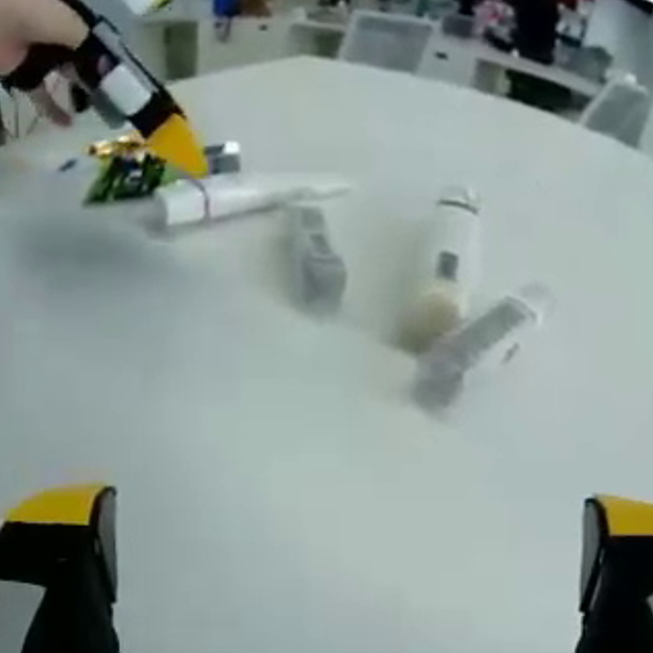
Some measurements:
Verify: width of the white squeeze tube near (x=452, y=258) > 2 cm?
Yes

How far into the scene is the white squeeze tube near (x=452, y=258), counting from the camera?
Around 26.2 cm

